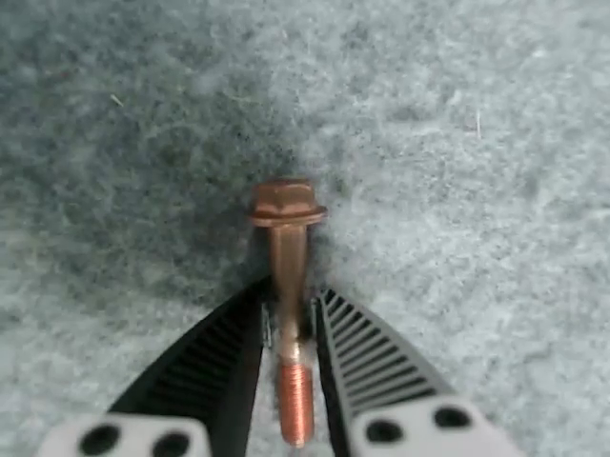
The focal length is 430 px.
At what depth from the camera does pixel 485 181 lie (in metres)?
0.125

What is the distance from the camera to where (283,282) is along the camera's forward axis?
111 millimetres

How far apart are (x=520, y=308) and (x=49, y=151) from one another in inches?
5.50

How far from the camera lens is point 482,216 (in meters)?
0.126

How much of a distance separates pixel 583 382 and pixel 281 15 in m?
0.147

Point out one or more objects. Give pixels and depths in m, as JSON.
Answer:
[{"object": "copper bolt", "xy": [287, 276], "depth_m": 0.110}]

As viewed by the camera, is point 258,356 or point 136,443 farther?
point 258,356

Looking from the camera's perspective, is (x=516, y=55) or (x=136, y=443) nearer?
(x=136, y=443)

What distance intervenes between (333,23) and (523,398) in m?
0.128

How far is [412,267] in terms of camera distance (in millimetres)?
126

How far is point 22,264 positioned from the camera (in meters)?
0.109

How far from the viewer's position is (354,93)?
11.5cm

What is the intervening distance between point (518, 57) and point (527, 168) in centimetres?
3.1

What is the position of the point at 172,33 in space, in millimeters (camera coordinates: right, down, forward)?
(-32, -48, 106)

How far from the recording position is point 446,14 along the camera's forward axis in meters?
0.115

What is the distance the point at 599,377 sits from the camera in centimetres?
14.3

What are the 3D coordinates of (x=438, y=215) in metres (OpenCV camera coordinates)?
(0.039, -0.004, 0.124)
